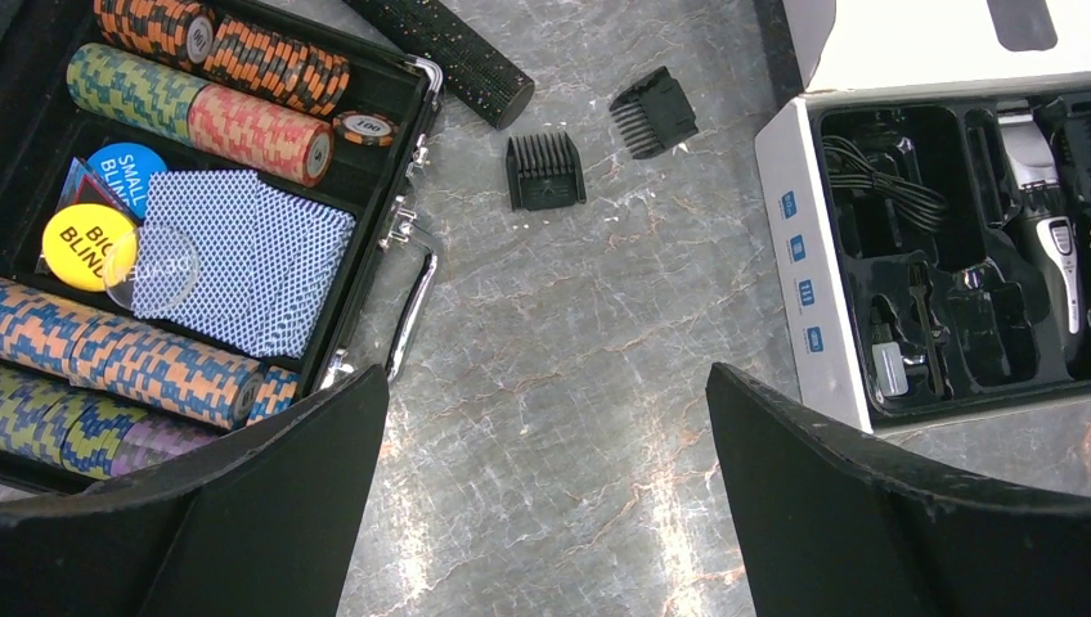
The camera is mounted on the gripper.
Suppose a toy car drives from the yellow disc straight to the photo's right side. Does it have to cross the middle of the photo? yes
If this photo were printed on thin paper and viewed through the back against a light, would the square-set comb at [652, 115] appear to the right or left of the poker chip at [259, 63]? left
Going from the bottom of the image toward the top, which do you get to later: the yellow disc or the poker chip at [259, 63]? the poker chip
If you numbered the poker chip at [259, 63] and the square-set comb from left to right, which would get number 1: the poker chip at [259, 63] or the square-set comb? the poker chip
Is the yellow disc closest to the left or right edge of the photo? left
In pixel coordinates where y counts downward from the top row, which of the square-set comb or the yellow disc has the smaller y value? the square-set comb
